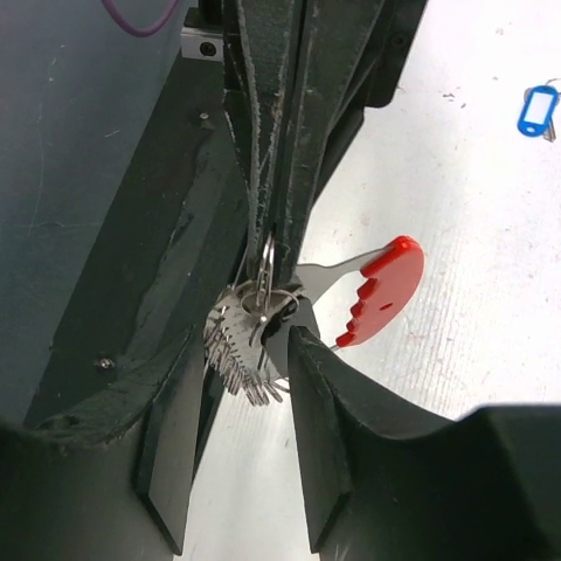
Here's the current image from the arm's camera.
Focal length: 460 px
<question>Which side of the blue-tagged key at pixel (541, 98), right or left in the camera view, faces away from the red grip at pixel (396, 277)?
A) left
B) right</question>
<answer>B)</answer>
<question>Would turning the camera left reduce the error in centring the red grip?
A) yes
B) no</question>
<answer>B)</answer>
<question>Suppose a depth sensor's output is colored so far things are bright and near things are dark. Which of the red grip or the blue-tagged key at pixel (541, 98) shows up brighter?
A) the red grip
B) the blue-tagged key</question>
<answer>B)</answer>
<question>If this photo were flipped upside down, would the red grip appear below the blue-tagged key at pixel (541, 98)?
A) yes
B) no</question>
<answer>B)</answer>
